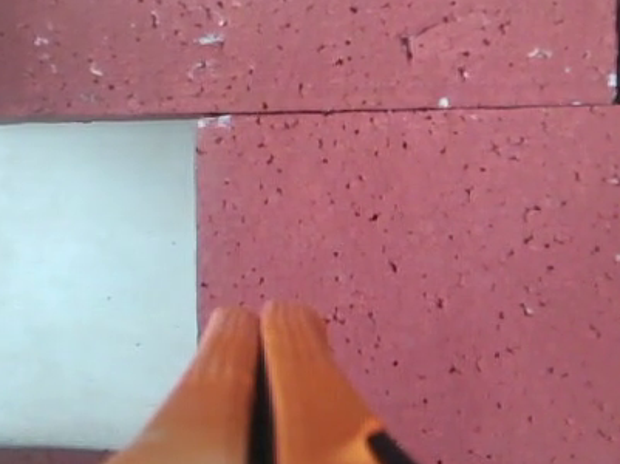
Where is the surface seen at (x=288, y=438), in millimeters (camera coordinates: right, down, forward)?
(-2, 21, 82)

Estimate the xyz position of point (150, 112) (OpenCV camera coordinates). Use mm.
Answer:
(-46, -34, 215)

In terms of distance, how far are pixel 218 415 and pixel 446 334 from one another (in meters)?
0.129

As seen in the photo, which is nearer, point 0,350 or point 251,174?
point 251,174

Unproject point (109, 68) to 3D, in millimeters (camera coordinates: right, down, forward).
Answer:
(-58, -47, 216)

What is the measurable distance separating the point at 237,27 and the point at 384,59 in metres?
0.042

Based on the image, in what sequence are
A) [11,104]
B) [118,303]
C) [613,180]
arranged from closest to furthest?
1. [613,180]
2. [11,104]
3. [118,303]

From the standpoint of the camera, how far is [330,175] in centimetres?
20.7

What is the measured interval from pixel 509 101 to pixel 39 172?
17.4 cm

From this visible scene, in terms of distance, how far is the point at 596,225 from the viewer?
19.5 centimetres

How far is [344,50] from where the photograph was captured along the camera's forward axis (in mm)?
202

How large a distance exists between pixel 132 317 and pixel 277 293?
86 mm

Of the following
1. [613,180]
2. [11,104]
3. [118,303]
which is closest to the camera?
[613,180]

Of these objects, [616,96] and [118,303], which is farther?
[118,303]

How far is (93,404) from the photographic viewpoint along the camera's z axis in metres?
0.285

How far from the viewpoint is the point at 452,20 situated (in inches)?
7.72

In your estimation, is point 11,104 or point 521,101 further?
point 11,104

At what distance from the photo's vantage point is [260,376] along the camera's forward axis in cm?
9.9

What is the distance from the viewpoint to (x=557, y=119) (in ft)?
0.636

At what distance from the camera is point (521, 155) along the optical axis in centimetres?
19.7

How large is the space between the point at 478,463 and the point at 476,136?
0.277 ft

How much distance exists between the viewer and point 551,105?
19.4 centimetres

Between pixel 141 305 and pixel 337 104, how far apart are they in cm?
11.7
